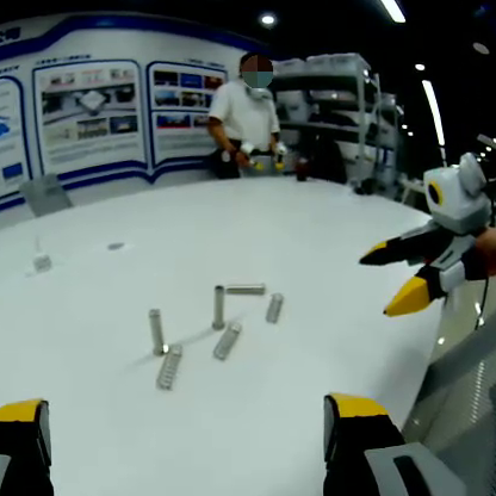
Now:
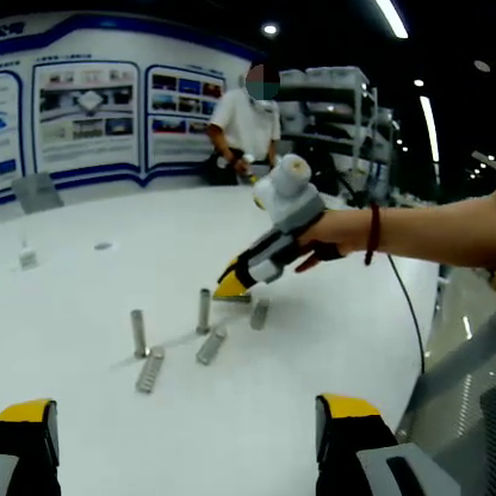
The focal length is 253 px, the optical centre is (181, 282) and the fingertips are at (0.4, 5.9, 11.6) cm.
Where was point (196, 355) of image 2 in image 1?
[213, 351]
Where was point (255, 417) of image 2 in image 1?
[270, 411]
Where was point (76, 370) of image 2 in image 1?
[95, 370]
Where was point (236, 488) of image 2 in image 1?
[251, 482]
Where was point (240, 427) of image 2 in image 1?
[255, 421]
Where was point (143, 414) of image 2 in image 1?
[161, 411]
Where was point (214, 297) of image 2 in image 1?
[228, 292]
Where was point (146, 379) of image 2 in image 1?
[165, 376]
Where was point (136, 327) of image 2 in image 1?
[154, 325]
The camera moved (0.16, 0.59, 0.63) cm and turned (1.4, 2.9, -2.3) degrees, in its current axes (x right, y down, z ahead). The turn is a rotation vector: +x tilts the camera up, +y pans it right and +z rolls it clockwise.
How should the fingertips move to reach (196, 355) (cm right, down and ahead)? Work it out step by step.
In image 1: (213, 351)
Lens distortion: small
With the camera's turn undone = (213, 351) rotated by (-1.4, -2.9, 2.3) degrees = (197, 358)
Disparity in y = 358 - 355 = 3 px, too small to triangulate
Depth ~ 26.3 cm
Right of the camera ~ 1.6 cm
Down from the camera ~ 7.9 cm
Offset = (right, down, depth) - fingertips = (1.6, 7.9, 26.3) - (0.4, 5.9, 11.6) = (1.2, 2.0, 14.7) cm
Between the fingers? no
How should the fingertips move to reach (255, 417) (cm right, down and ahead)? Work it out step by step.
In image 1: (270, 411)
Lens distortion: too large to triangulate
Depth ~ 20.0 cm
Right of the camera ~ 6.8 cm
Down from the camera ~ 12.4 cm
Offset = (right, down, depth) - fingertips = (6.8, 12.4, 20.0) - (0.4, 5.9, 11.6) = (6.4, 6.5, 8.4) cm
Between the fingers? no
